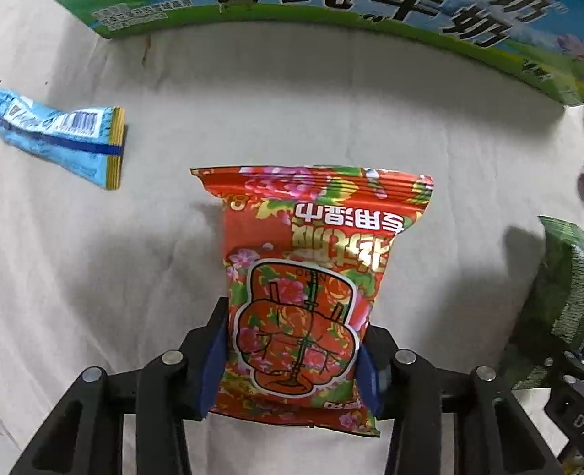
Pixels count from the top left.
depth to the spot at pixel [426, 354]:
12.6 cm
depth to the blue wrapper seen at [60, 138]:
11.1 cm
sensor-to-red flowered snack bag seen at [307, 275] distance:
8.9 cm
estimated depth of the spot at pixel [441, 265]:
12.3 cm
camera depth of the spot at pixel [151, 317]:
12.2 cm
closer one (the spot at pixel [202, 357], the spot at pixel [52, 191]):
The spot at pixel [202, 357]
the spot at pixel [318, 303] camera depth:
9.0 cm
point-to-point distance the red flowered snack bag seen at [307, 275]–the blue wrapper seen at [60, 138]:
15.3 cm
